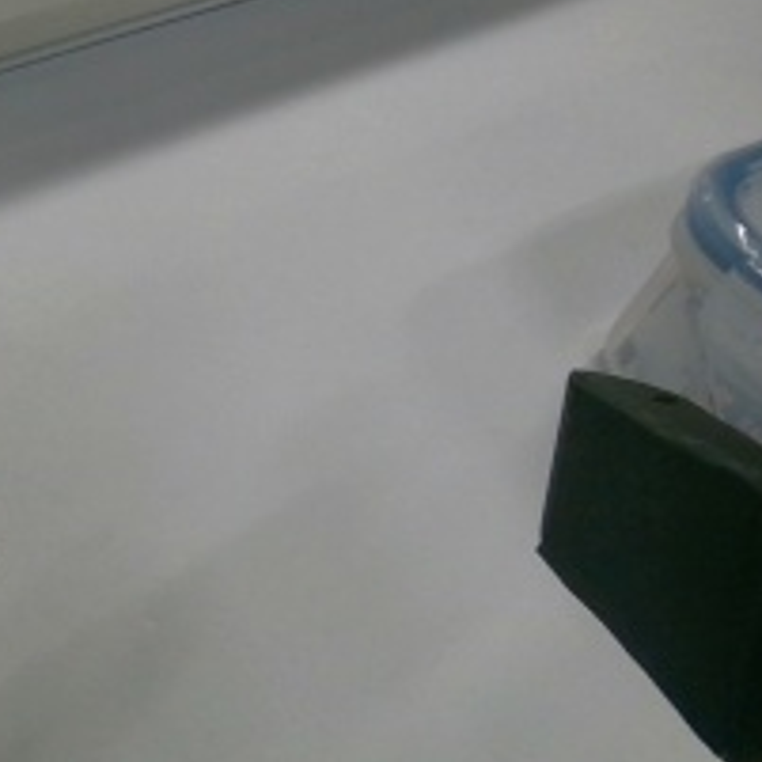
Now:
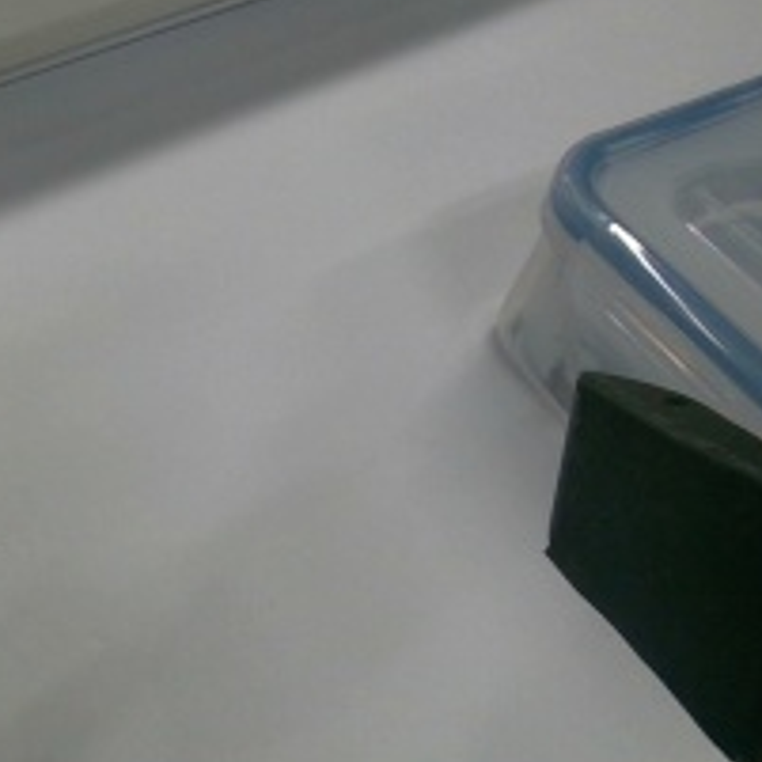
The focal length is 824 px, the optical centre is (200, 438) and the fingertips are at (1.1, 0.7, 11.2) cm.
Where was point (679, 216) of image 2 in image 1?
out of view
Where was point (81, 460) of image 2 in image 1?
[105, 456]
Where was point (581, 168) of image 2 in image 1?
[723, 188]
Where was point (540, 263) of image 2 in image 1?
[659, 287]
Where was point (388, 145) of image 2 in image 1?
[485, 155]
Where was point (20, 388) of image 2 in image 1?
[49, 378]
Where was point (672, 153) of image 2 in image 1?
out of view
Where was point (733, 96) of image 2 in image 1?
out of view
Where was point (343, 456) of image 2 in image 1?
[409, 469]
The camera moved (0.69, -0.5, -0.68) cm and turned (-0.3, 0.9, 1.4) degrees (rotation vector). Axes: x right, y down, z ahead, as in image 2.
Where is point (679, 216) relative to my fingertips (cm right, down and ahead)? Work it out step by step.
In image 1: out of view, so can't triangulate
Estimated depth ≈ 15.5 cm
Right of the camera = (x - centre x) * depth / focal length = (679 - 200) * 15.5 / 824 = 9.0 cm
Down from the camera = (y - centre y) * depth / focal length = (216 - 438) * 15.5 / 824 = -4.2 cm
Offset = (right, down, depth) - fingertips = (9.0, -4.2, 15.5) - (1.1, 0.7, 11.2) = (7.9, -4.9, 4.3) cm
If I closed now, would that point be between the fingertips? no
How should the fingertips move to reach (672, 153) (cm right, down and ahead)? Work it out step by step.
In image 1: out of view, so can't triangulate
Estimated depth ≈ 16.5 cm
Right of the camera ≈ 9.6 cm
Down from the camera ≈ -5.8 cm
Offset = (right, down, depth) - fingertips = (9.6, -5.8, 16.5) - (1.1, 0.7, 11.2) = (8.5, -6.5, 5.3) cm
If I closed now, would that point be between the fingertips? no
